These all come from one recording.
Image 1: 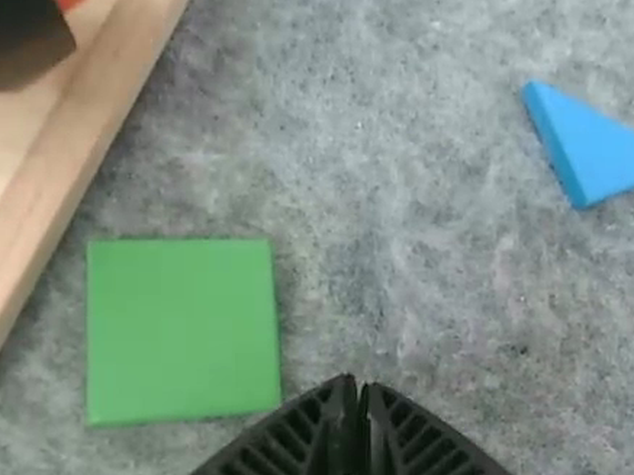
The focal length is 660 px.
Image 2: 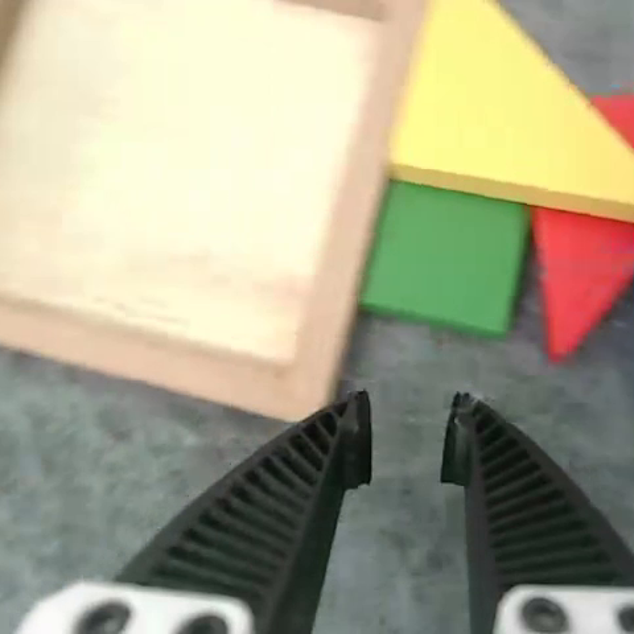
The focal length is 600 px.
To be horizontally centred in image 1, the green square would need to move right.
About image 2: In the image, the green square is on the right.
